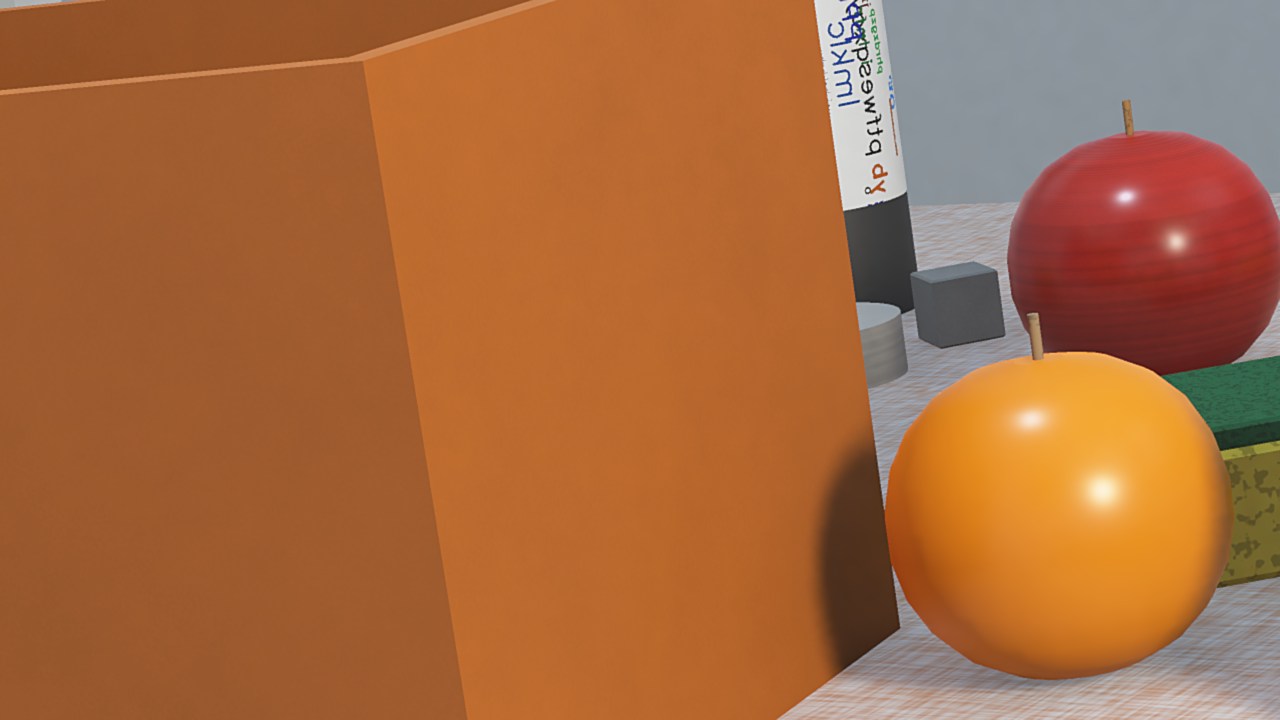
- Of the point at (1272, 187) and the cube at (957, 304), which sits deeper in the scene? Return JSON.
- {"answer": "point at (1272, 187)"}
- Of the point at (882, 409) and the point at (1005, 253), which sits deeper in the scene? Return JSON.
- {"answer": "point at (1005, 253)"}
- Of the point at (1096, 434) and the point at (1245, 1), which sits deeper in the scene? Return JSON.
- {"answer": "point at (1245, 1)"}
